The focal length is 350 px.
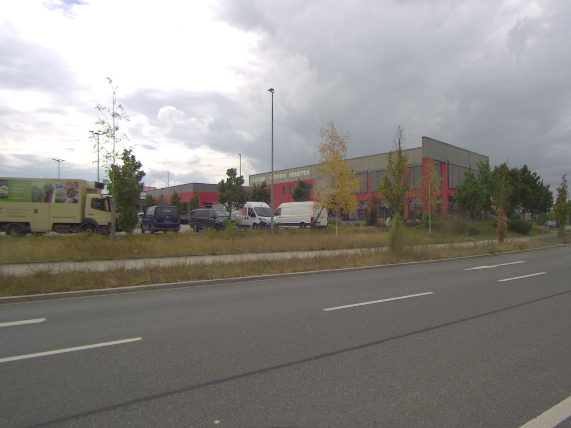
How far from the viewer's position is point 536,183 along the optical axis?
51412 millimetres

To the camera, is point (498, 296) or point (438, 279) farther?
point (438, 279)

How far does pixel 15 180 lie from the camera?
20605 mm

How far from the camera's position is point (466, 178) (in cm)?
3665

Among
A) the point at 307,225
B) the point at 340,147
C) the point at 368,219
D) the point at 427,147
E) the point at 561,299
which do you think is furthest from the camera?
the point at 427,147

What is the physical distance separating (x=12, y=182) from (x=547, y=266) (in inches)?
1046

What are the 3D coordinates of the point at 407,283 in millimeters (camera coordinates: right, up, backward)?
(2968, -1639, -8591)

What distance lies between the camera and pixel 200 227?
2384 cm

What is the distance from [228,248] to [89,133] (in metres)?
7.36

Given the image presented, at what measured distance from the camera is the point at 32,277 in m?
7.49

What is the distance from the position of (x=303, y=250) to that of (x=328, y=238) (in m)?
5.40

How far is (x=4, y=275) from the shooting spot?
8666mm

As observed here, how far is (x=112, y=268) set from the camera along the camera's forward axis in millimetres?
10139

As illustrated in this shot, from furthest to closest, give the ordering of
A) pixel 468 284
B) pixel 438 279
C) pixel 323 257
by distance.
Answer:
pixel 323 257
pixel 438 279
pixel 468 284

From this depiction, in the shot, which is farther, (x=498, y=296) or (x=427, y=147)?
(x=427, y=147)

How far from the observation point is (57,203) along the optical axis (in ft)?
67.8

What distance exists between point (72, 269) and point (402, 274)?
9.06 m

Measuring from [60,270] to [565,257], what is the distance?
18558mm

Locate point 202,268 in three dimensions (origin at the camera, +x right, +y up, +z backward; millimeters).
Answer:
(-2337, -1466, -9896)

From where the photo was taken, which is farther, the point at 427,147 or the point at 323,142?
the point at 427,147

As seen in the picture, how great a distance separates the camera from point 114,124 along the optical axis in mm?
14496

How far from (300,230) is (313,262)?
1655 centimetres

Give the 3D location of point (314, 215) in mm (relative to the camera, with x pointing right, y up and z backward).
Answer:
(2473, -177, -30091)
